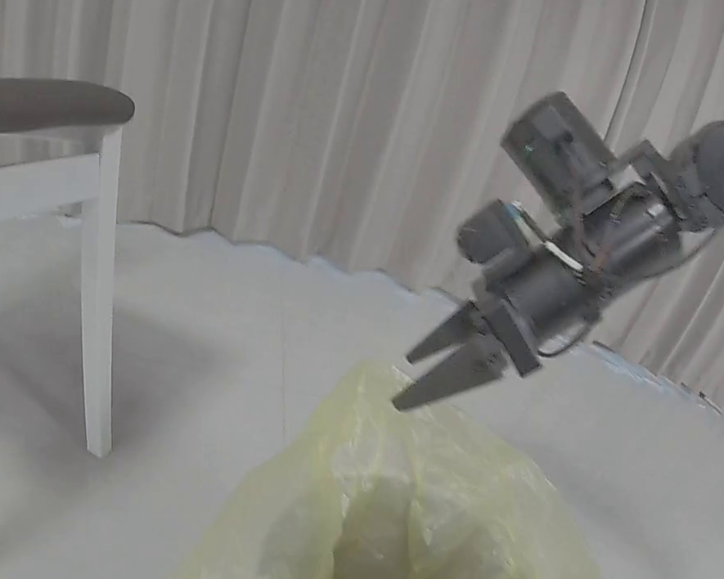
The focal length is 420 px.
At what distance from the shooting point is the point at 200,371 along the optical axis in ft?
2.311

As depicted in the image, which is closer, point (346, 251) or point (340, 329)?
point (340, 329)

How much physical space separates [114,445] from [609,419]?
1.279m

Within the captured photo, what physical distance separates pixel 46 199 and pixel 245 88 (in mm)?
1052

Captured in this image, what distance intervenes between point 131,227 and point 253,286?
0.507m

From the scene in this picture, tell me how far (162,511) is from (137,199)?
3.488 ft

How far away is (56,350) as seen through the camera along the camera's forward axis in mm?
610

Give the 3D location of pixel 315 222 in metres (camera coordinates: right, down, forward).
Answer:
(-0.133, -0.200, 1.311)

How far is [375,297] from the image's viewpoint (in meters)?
1.314

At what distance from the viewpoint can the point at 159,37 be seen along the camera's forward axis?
1080 millimetres

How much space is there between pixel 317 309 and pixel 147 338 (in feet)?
1.505

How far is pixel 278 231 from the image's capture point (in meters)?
1.336

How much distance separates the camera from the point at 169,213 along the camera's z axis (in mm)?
1224

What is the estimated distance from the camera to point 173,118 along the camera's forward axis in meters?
1.151

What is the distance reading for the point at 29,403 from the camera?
480mm

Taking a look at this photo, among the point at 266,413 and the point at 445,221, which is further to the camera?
the point at 445,221

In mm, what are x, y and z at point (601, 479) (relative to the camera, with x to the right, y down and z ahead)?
(569, 385, 898)

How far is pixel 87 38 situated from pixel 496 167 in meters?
1.247

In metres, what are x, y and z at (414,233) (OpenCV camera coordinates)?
(0.165, -0.176, 1.416)

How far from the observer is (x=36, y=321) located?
65.9cm

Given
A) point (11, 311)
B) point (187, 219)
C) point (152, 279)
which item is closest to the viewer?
point (11, 311)

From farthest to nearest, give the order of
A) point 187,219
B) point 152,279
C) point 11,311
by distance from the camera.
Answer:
point 187,219, point 152,279, point 11,311
